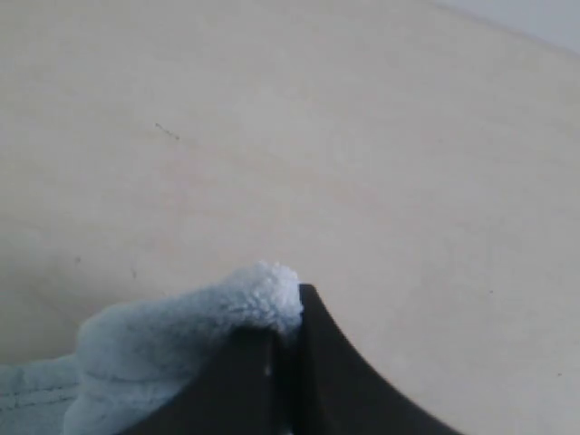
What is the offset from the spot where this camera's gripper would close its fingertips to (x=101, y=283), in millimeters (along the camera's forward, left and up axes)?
(183, 125, -25)

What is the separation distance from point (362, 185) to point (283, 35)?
0.513ft

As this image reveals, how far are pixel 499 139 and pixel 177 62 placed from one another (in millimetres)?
294

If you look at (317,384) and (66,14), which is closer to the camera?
(317,384)

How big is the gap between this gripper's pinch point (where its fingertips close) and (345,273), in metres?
0.225

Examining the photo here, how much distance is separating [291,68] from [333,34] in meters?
0.058

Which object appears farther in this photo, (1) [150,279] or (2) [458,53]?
(2) [458,53]

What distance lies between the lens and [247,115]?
0.369 m

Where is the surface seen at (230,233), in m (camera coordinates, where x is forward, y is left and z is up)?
(0.332, 0.043, -0.026)

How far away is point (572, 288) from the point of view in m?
0.372

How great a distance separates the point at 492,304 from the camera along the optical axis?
1.163ft

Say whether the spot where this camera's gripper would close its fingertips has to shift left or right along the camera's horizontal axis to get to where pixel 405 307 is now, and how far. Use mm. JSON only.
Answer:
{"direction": "right", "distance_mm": 89}

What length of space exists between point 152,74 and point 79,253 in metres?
0.154

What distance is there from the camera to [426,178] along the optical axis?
0.381m

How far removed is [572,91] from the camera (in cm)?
44.9

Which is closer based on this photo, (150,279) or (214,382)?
(214,382)

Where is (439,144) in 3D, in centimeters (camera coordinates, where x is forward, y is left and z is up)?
(39.6, -13.4, 4.8)

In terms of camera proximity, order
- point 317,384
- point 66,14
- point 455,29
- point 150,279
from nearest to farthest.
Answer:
point 317,384 → point 150,279 → point 66,14 → point 455,29

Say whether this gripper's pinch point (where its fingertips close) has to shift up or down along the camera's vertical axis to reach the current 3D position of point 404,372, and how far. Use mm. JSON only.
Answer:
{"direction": "down", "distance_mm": 93}

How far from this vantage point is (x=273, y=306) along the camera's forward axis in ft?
0.328

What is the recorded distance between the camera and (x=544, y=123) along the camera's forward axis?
1.403 ft

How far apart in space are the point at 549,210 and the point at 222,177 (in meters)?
0.285

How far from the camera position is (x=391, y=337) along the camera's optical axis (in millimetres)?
330

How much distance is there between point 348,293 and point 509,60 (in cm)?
29.4

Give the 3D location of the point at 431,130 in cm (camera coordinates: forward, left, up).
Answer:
(39.9, -12.7, 6.1)

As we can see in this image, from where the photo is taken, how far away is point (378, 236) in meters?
0.354

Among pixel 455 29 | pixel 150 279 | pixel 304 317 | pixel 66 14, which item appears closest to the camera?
pixel 304 317
